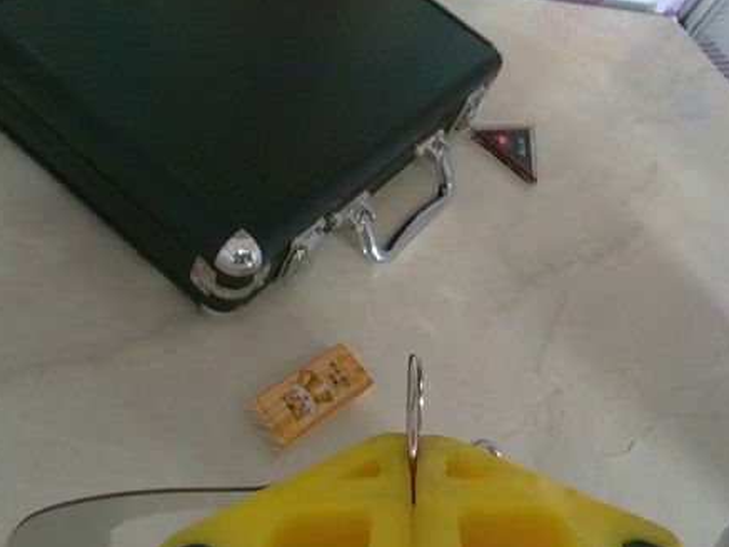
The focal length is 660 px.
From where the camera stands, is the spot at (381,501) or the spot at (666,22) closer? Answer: The spot at (381,501), I think.
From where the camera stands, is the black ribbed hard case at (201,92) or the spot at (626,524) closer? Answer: The spot at (626,524), I think.
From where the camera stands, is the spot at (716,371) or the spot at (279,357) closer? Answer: The spot at (279,357), I think.
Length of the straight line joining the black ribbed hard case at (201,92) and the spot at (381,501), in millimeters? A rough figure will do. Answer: That's roughly 309 millimetres.
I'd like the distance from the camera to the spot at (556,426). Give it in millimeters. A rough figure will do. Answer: Close to 385 millimetres.
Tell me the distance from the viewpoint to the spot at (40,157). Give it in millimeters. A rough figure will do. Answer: Estimated at 346 millimetres.
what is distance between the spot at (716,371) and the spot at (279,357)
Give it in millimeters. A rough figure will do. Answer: Roughly 317 millimetres.
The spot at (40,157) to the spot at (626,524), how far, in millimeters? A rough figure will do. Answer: approx 351 millimetres
